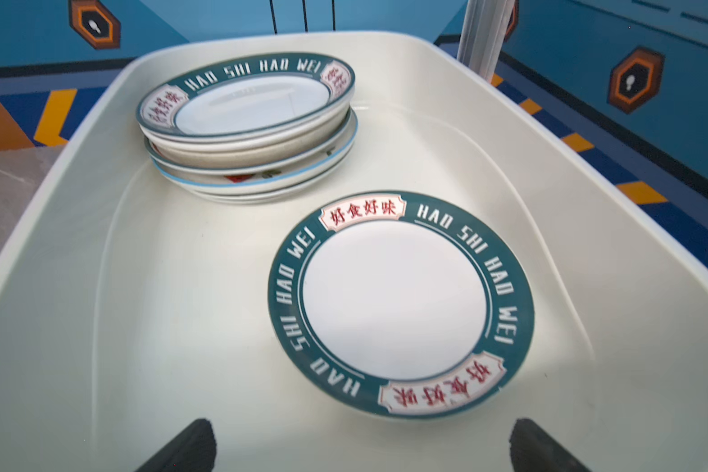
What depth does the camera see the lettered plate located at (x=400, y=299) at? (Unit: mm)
234
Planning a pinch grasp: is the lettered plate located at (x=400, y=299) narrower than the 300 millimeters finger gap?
Yes.
